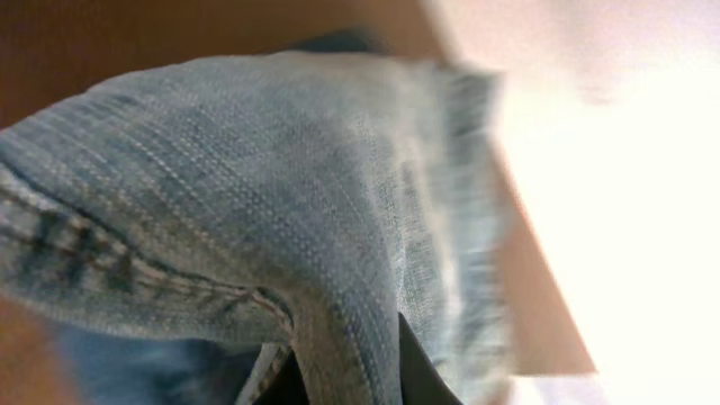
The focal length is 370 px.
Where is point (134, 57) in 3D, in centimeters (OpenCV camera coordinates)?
(-11.0, -7.0, 17.5)

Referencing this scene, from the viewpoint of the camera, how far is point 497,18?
0.429 m

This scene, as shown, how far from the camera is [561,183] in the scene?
0.496 m

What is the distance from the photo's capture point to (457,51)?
472mm

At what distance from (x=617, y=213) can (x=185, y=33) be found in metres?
0.527

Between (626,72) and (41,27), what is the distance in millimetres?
491

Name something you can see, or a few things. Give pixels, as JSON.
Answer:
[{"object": "denim", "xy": [281, 192]}]

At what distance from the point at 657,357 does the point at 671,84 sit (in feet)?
1.411

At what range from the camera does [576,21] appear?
39.3 centimetres

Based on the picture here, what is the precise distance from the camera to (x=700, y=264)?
1.510 feet

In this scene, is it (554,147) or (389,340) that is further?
(554,147)

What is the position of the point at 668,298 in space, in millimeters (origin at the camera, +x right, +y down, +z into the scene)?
(427, 132, 504)

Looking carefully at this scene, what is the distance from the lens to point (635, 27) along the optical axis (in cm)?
37.1

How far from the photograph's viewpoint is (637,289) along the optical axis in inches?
20.54

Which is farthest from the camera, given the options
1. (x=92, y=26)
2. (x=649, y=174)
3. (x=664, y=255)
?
(x=664, y=255)

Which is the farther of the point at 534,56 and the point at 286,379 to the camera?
the point at 534,56

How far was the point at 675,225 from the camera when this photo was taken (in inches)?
17.71

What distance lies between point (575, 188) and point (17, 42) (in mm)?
548
